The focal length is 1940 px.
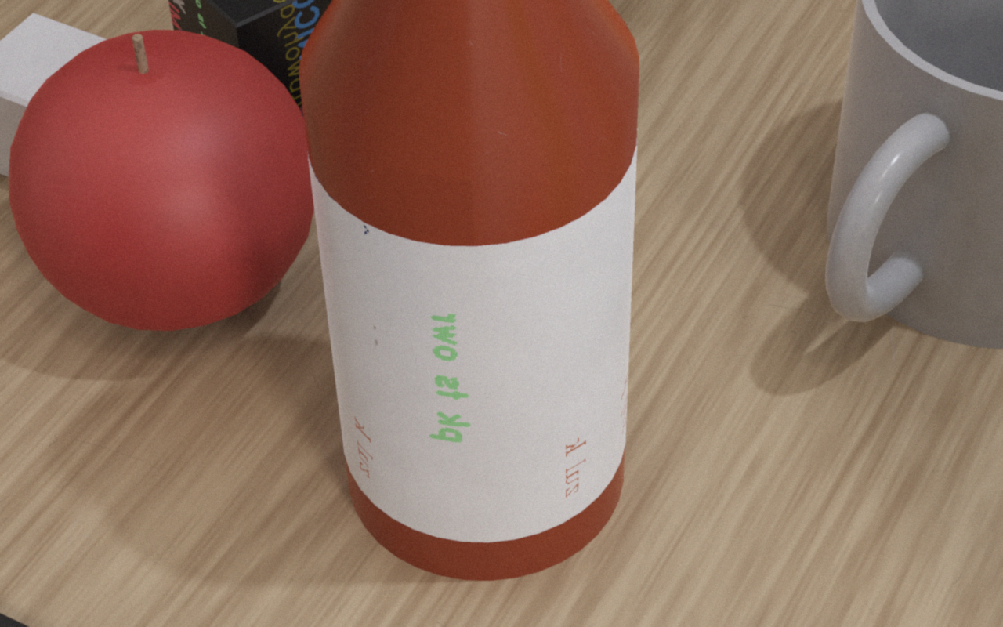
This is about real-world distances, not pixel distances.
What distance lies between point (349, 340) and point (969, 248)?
164 mm

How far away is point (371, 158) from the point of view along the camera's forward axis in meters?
0.369

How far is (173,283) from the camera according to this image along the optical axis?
18.72 inches

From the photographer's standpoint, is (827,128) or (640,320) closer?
(640,320)

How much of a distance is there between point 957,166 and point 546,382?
125mm

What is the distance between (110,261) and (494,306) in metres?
0.124

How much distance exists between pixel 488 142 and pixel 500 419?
76 mm

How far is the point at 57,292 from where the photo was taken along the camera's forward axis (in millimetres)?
527

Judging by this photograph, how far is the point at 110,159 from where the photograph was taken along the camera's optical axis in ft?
1.524

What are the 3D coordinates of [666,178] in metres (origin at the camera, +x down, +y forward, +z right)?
(-0.039, 0.554, 0.047)

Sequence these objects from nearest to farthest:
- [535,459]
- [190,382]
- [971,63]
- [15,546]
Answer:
[535,459], [15,546], [190,382], [971,63]

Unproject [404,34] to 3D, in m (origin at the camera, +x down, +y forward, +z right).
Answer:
(-0.052, 0.361, -0.018)

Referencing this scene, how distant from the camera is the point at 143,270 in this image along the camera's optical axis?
47.2cm

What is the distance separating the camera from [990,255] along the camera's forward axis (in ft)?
1.583

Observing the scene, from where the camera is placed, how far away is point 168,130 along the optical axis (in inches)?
18.38

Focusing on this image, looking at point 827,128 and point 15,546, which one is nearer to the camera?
point 15,546

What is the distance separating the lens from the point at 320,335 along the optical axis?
1.684 feet

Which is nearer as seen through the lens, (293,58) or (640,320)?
(640,320)

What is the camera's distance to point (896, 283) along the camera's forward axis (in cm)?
48.9

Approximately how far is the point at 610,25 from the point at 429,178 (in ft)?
0.159

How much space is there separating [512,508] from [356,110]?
111 millimetres

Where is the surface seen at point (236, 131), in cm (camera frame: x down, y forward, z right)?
(-4.4, 47.3, -6.5)

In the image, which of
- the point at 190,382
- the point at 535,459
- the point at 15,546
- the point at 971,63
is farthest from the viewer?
the point at 971,63
